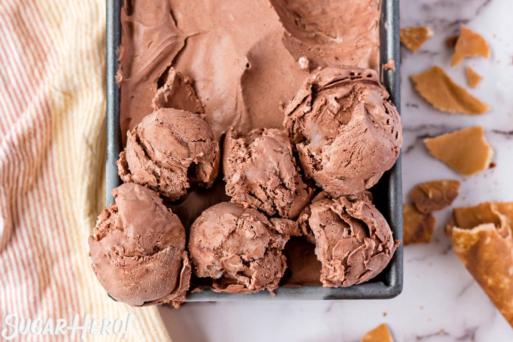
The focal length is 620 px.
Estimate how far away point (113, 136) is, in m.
0.285
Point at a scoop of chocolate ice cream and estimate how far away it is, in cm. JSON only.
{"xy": [344, 128], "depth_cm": 26.3}
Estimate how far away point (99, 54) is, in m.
0.317
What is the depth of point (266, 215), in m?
0.273
